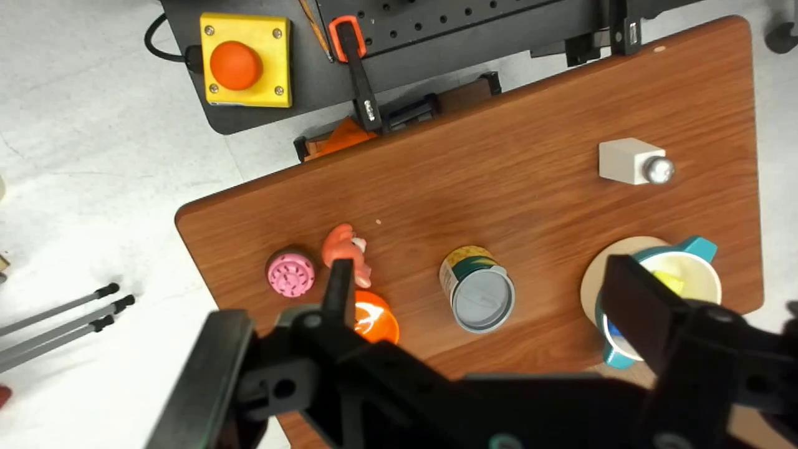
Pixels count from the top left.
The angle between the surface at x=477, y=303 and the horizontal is 4°.
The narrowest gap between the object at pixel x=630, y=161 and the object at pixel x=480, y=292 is 0.138 m.
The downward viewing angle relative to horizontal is 69°.
